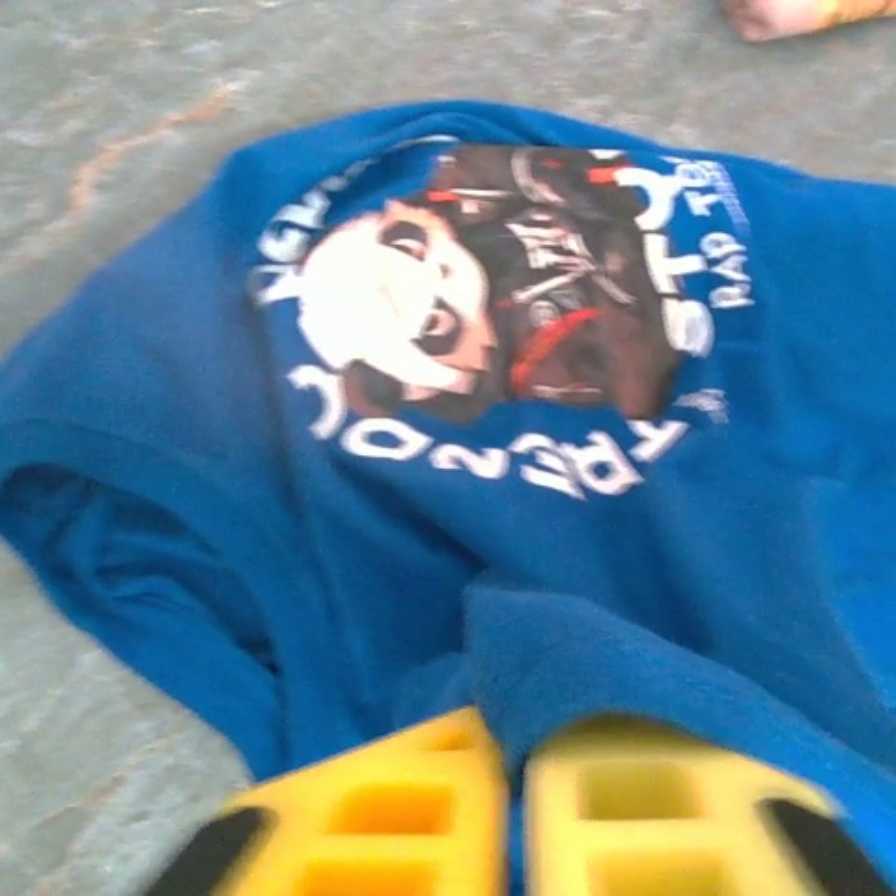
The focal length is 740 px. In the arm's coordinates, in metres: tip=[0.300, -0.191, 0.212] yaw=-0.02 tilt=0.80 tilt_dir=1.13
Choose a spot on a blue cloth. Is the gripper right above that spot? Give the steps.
Blue cloth: pixel (463, 409)
Spot straight below the gripper: (319, 676)
Error right in the picture ≈ 0.049 m
Error up in the picture ≈ 0.100 m
Picture right, in the arm's axes = (cos(yaw), sin(yaw)) = (cos(-0.02), sin(-0.02)) = (1.000, -0.020)
Picture up, in the arm's axes = (-sin(yaw), cos(yaw)) = (0.020, 1.000)
Move = error right × picture right + error up × picture up = 0.049 × (1.000, -0.020) + 0.100 × (0.020, 1.000) = (0.051, 0.099) m
New position = tip + move = (0.300, -0.191) + (0.051, 0.099) = (0.351, -0.092) m
Length of the move = √(0.051² + 0.099²) = 0.111 m
Lined up (within 0.02 m)? 0.111 ≥ 0.02, so no
